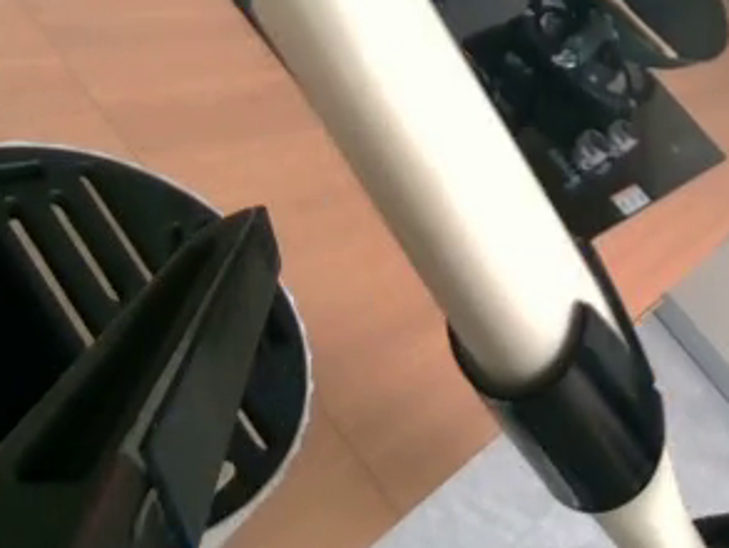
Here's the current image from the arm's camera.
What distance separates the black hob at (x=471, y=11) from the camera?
96.0 cm, roughly.
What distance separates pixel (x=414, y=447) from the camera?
54.9 cm, roughly.
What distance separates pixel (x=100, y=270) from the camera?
26.8 cm, roughly.
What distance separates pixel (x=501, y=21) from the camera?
98.1 cm, roughly.
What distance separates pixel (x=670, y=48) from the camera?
103.0 cm, roughly.
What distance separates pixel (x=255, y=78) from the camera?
70.5 cm, roughly.
